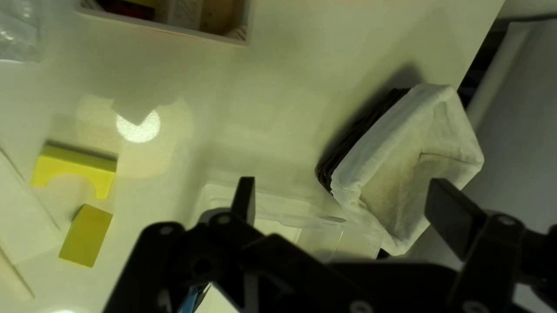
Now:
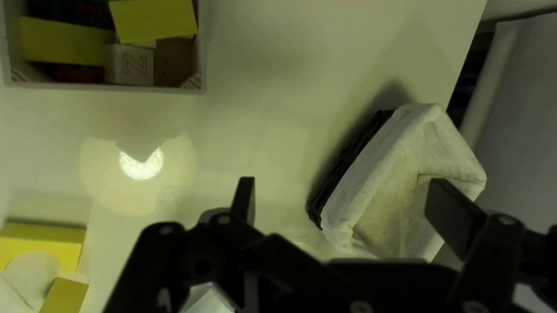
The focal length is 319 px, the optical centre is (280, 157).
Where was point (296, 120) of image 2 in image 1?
[318, 87]
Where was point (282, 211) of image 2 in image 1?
[294, 171]
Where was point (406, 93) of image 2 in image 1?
[420, 75]
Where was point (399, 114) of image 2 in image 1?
[414, 92]
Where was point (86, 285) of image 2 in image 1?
[110, 215]
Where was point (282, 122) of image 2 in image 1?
[305, 86]
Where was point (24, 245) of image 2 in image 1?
[65, 166]
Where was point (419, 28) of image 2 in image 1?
[440, 15]
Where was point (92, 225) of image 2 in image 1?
[120, 161]
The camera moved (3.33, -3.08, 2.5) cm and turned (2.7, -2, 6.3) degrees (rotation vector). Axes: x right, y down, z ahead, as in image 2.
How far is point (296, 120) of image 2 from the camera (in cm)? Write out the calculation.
Match in image 1: (318, 87)
Lens distortion: small
With the camera's turn undone = (318, 87) rotated by (-2.7, 2, -6.3) degrees = (322, 98)
Shift in x = 322 − 296 = 26 px
Pixels from centre = 322 − 280 = 42 px
Depth = (focal length × move right − pixels from centre × move ahead) ÷ shift = (319 × 3.33 − 42 × 2.5) ÷ 26 = (1062.27 − 105) ÷ 26 = 957.27 ÷ 26 = 36.8 cm
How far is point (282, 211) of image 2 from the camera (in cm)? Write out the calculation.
Match in image 1: (294, 171)
Lens distortion: small
With the camera's turn undone = (294, 171) rotated by (-2.7, 2, -6.3) degrees = (308, 184)
Shift in y = 184 − 211 = -27 px
Pixels from centre = 184 − 157 = 27 px
Depth = (focal length × move down − pixels from centre × move ahead) ÷ shift = (319 × (-3.08) − 27 × 2.5) ÷ (-27) = (-982.52 − 67.5) ÷ (-27) = -1050.02 ÷ (-27) = 38.9 cm
